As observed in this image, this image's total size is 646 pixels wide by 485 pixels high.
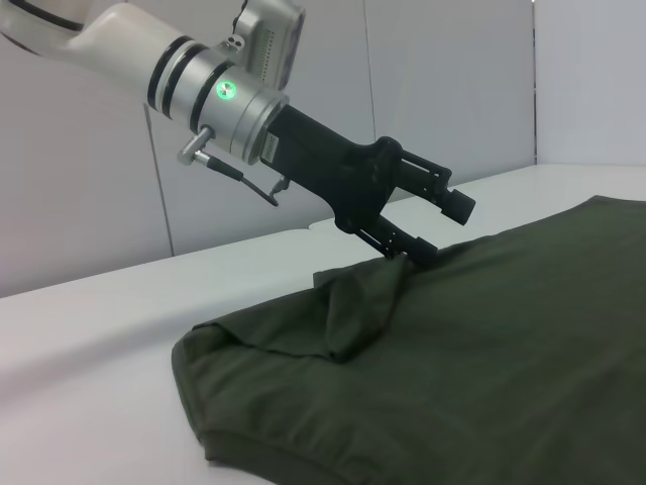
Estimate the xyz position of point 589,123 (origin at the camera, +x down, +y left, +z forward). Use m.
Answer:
(-0.224, -0.487, 1.152)

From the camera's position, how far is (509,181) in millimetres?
1125

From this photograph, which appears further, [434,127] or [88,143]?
[434,127]

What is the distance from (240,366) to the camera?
0.457m

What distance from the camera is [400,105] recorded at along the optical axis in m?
1.064

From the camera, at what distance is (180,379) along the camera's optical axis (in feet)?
1.476

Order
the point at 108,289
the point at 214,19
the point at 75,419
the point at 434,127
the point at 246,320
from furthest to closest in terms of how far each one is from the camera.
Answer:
1. the point at 434,127
2. the point at 214,19
3. the point at 108,289
4. the point at 246,320
5. the point at 75,419

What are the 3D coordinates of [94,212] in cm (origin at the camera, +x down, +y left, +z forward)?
(-4.1, 31.0, 81.3)

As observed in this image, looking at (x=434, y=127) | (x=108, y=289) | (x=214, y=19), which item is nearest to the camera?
(x=108, y=289)

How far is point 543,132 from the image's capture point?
1.234 metres

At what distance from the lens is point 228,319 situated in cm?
51.5

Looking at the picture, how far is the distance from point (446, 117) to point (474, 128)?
0.244 feet

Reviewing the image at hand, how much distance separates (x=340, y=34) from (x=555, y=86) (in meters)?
0.468

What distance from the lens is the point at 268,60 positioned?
501 millimetres

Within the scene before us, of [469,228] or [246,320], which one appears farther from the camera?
[469,228]

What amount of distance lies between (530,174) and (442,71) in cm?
26.1

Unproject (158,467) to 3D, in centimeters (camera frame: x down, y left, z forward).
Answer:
(12.8, 9.7, 35.3)

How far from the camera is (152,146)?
0.842m

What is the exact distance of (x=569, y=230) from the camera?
740mm

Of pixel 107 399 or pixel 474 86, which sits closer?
pixel 107 399

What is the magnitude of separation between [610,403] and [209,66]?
0.349 m

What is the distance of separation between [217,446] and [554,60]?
1062mm

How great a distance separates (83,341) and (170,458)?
0.245 meters
